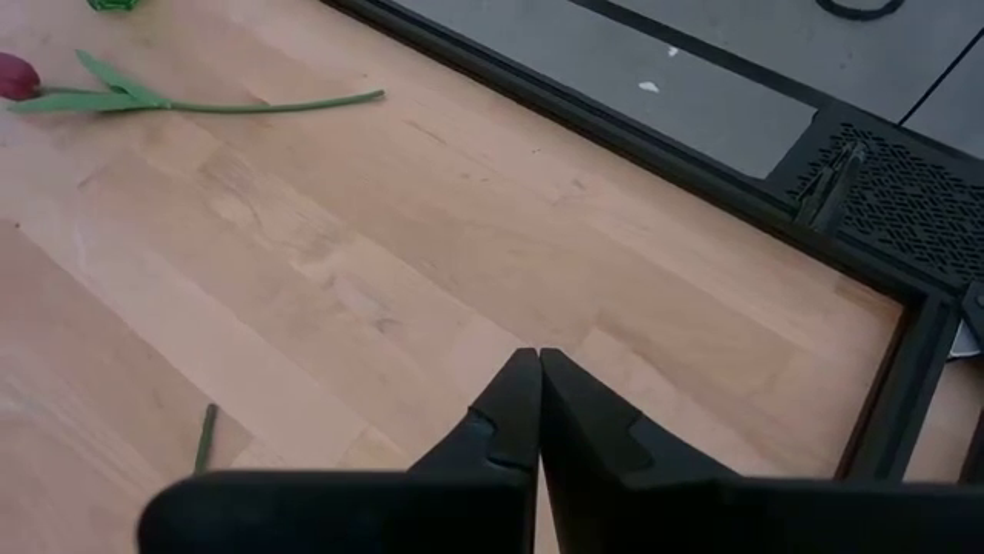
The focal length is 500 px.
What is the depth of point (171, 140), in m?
0.390
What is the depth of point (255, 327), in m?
0.324
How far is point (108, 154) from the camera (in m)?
0.387
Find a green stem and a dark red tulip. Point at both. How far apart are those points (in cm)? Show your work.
Green stem: pixel (182, 106), depth ~ 40.2 cm
Dark red tulip: pixel (19, 76), depth ~ 39.3 cm
Difference across the image ~ 12.5 cm
Depth difference = 40.2 - 39.3 = 0.9 cm
Total distance = sqrt(difference across the image**2 + depth difference**2) = sqrt(12.5**2 + 0.9**2) = 12.5 cm
